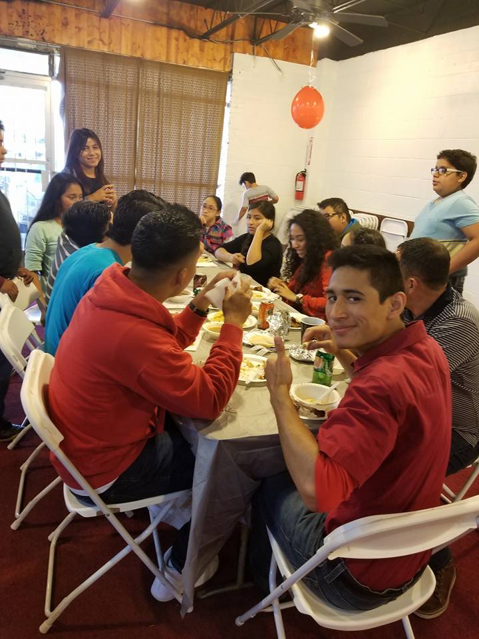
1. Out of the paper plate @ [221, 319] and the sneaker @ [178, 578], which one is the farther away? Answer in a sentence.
The paper plate is the more distant one.
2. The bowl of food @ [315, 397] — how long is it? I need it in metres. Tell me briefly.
0.15 metres end to end.
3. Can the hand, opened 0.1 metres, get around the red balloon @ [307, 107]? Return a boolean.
false
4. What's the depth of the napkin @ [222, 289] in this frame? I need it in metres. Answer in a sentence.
I'd estimate 1.76 metres.
